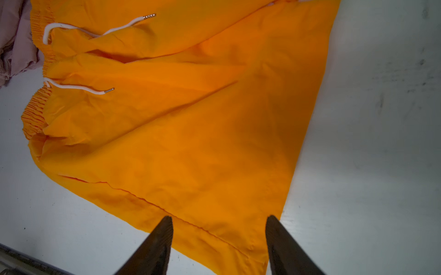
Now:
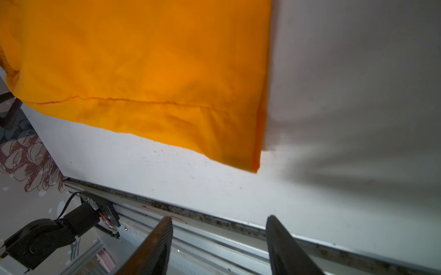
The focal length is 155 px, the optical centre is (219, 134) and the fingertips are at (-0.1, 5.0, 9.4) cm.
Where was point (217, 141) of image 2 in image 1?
[238, 274]
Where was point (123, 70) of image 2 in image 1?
[169, 189]
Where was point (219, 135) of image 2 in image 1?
[240, 271]
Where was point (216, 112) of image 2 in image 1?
[239, 252]
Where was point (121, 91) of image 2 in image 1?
[159, 200]
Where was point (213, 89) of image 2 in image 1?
[238, 235]
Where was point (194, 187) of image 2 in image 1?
out of view
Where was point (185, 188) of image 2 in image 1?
out of view
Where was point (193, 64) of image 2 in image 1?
[228, 214]
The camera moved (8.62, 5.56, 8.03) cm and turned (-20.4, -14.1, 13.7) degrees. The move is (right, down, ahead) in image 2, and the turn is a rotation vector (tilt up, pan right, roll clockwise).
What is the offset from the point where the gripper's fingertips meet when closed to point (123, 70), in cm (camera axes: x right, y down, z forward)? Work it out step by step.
In image 1: (169, 189)
Lens distortion: small
Corrected for the turn = (169, 189) rotated by (20.4, 14.1, -13.7) degrees = (217, 136)
Disparity in x = 217 − 123 = 94 px
Pixels from centre = 217 − 219 = -2 px
Depth = (focal length × move right − pixels from centre × move ahead) / disparity = (155 × 8.62 − (-2) × 8.03) / 94 = (1336.1 − (-16.06)) / 94 = 1352.16 / 94 = 14.4 cm
Right of the camera ≈ -8.9 cm
Down from the camera ≈ -5.7 cm
Offset = (right, down, depth) − fingertips = (-8.9, -5.7, 14.4) − (-0.1, 5.0, 9.4) = (-8.8, -10.7, 5.0) cm
Between the fingers? no
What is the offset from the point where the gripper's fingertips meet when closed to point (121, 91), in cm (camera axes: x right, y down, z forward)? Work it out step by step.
In image 1: (159, 200)
Lens distortion: small
Corrected for the turn = (159, 200) rotated by (20.4, 14.1, -13.7) degrees = (212, 146)
Disparity in x = 212 − 121 = 91 px
Pixels from centre = 212 − 219 = -7 px
Depth = (focal length × move right − pixels from centre × move ahead) / disparity = (155 × 8.62 − (-7) × 8.03) / 91 = (1336.1 − (-56.21)) / 91 = 1392.31 / 91 = 15.3 cm
Right of the camera ≈ -9.7 cm
Down from the camera ≈ -4.1 cm
Offset = (right, down, depth) − fingertips = (-9.7, -4.1, 15.3) − (-0.1, 5.0, 9.4) = (-9.6, -9.1, 5.9) cm
Between the fingers? no
